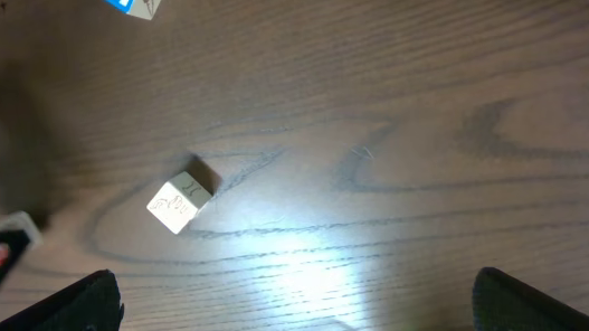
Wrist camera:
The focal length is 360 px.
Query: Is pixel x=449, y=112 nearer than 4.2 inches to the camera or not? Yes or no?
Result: no
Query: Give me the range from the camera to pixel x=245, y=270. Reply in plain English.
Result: Depth: 11.8 inches.
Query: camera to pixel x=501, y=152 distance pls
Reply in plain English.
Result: It's 9.6 inches away.
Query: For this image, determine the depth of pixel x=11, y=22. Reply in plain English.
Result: Roughly 11.1 inches.
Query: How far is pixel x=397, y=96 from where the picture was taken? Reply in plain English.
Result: 9.7 inches from the camera.
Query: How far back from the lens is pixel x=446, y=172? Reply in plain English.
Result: Roughly 10.0 inches.
